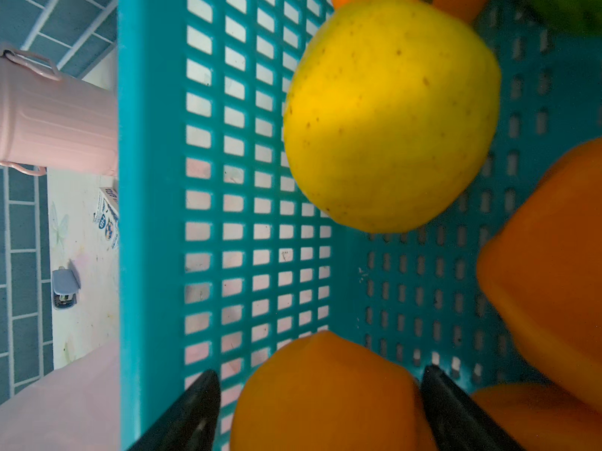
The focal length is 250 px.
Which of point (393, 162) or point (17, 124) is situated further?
point (17, 124)

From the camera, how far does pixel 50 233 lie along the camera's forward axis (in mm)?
530

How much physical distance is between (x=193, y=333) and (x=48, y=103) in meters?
0.277

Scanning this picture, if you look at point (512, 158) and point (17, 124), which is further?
point (17, 124)

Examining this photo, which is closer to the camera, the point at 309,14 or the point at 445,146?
the point at 445,146

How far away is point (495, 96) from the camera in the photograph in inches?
2.84

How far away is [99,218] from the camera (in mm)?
345

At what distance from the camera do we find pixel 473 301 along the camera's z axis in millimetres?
114

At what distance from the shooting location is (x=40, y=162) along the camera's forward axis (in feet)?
0.874

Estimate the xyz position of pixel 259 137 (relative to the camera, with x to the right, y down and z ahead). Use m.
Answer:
(-0.017, -0.034, 0.110)

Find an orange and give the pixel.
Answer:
[325, 406]

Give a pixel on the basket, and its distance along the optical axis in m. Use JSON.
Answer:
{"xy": [153, 195], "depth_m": 0.085}

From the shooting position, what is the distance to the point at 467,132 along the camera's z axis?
0.069m

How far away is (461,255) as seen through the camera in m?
0.118

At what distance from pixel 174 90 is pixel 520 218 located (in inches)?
4.50

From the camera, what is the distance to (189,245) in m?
0.091

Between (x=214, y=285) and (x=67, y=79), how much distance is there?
0.292 metres

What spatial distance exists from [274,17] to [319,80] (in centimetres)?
6.0

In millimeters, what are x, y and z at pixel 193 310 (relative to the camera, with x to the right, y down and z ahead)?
(-38, 29, 92)
